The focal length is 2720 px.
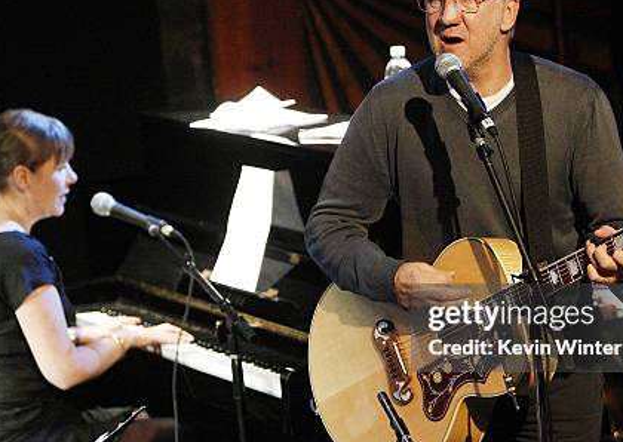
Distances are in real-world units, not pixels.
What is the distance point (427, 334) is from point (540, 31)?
5.35 meters

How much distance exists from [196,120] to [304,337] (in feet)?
6.16

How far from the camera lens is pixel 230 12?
15.1 meters

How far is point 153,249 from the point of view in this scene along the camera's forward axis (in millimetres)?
11403

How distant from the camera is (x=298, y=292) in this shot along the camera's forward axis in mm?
9579

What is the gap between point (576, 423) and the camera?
23.5 feet

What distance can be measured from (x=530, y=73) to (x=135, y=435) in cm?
326

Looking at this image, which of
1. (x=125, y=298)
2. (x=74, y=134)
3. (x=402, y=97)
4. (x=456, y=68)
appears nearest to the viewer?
(x=456, y=68)

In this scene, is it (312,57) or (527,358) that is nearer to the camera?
(527,358)

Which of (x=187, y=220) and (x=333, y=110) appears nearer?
(x=187, y=220)

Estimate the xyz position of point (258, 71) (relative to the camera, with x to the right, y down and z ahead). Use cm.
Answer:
(-29, -83, 1515)

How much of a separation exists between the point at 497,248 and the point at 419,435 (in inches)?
28.5

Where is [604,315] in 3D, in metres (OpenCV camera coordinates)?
(0.81, 0.26, 7.46)

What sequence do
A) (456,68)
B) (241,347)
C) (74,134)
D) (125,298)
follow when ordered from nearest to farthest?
(456,68)
(241,347)
(125,298)
(74,134)

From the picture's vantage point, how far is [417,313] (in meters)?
7.56

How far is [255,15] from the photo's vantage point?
1507 cm

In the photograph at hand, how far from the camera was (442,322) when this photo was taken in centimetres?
737

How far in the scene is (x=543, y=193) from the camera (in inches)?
274

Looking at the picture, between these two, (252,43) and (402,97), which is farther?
(252,43)

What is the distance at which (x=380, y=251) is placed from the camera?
7.47 metres

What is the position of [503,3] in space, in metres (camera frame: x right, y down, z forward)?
(0.51, -0.57, 7.16)

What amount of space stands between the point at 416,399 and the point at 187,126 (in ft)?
12.1

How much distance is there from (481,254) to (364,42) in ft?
24.2
